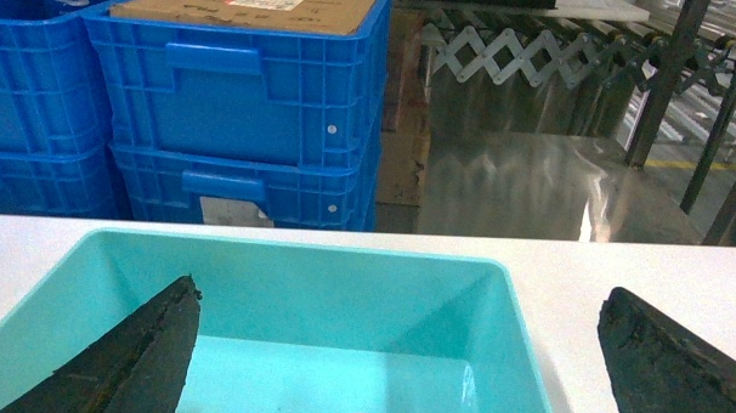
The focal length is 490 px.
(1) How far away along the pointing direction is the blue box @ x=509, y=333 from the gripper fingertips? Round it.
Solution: 15 cm
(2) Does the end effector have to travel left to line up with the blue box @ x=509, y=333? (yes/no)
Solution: No
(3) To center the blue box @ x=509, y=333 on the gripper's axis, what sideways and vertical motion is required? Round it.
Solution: Right: 9 cm and down: 17 cm
